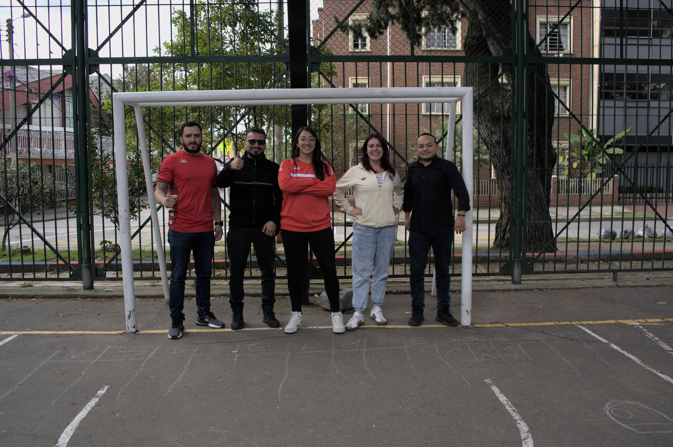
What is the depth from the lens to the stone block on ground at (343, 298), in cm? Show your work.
Edges: (319, 300), (352, 300)
True size parallel to the image plane ≈ 37.1 cm
Size in the image = 352 - 319 = 33 px
Focal length ≈ 460 px
Distance = focal length * true size / size in the image = 460 * 37.1 / 33 = 517.2 cm
